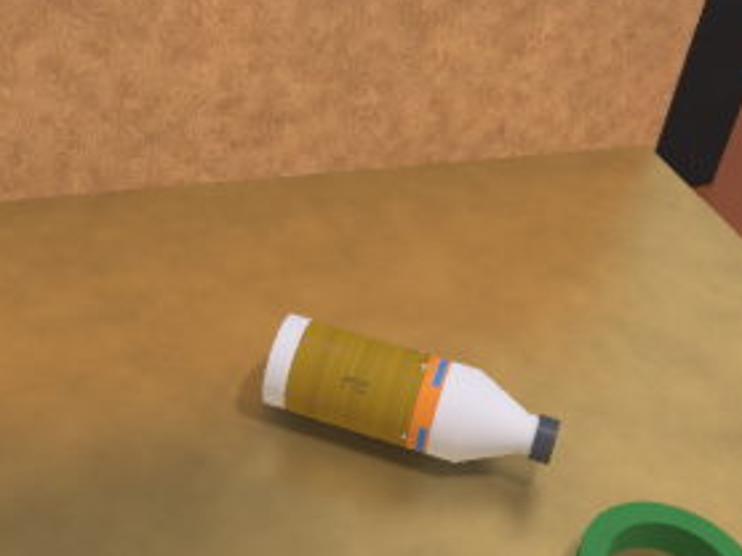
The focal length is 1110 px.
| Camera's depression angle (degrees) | 37 deg |
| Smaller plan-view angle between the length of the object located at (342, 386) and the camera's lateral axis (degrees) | 16 deg |
